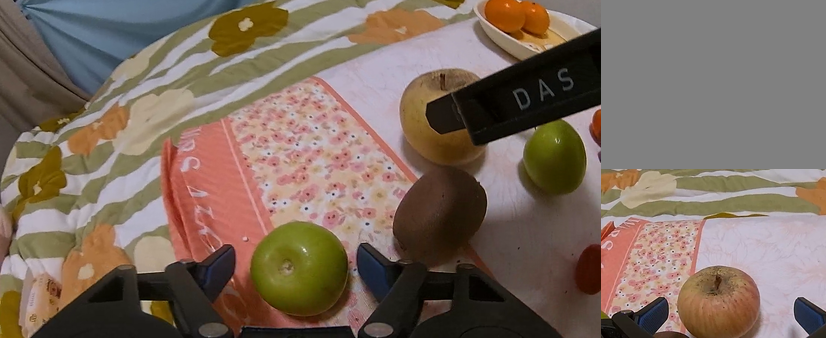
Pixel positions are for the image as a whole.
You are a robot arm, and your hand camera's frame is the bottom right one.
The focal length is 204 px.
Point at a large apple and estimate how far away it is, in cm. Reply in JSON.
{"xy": [718, 308], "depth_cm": 15.3}
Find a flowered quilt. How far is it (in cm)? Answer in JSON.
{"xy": [726, 172], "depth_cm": 74.1}
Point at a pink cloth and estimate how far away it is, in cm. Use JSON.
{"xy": [794, 252], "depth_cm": 25.3}
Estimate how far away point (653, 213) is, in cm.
67.0
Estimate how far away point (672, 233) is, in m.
0.301
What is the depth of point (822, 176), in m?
0.674
